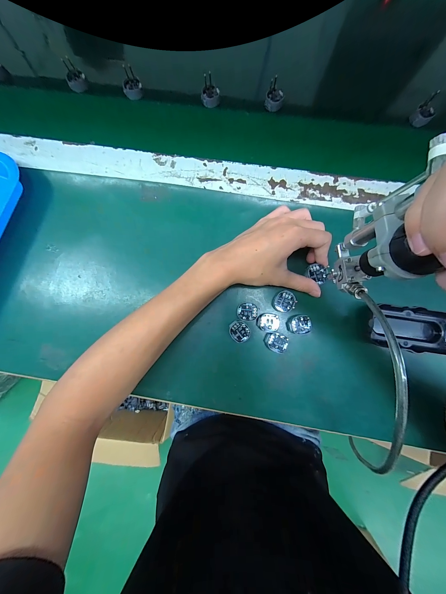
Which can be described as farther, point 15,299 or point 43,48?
point 43,48

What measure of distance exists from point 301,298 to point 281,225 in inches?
3.85

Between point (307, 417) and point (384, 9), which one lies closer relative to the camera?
point (307, 417)

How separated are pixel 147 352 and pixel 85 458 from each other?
0.369 ft

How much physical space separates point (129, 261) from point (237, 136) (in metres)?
0.278

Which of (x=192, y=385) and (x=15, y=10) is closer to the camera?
(x=192, y=385)

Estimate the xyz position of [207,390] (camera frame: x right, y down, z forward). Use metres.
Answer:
(-0.021, 0.124, 0.269)

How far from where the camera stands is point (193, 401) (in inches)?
10.58

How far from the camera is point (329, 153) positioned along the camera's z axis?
12.96 inches

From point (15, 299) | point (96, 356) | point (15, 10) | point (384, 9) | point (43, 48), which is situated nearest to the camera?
point (96, 356)

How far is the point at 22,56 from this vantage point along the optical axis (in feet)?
2.502

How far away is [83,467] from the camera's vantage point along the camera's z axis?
19.1cm

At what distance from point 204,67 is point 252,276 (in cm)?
69.3

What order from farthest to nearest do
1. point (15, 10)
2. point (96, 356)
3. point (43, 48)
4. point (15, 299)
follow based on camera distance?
point (43, 48) > point (15, 10) > point (15, 299) > point (96, 356)

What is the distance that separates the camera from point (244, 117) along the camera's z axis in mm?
327

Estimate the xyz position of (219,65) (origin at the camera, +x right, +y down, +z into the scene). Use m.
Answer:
(-0.009, -0.643, 0.565)

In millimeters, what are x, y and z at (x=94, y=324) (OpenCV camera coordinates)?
(-180, 38, 284)

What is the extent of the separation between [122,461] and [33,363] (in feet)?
1.914

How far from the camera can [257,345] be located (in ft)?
0.868

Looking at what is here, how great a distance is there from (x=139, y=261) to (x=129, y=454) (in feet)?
2.355

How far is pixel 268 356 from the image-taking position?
0.867 ft

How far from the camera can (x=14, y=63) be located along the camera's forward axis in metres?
0.758

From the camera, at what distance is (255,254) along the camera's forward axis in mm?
228
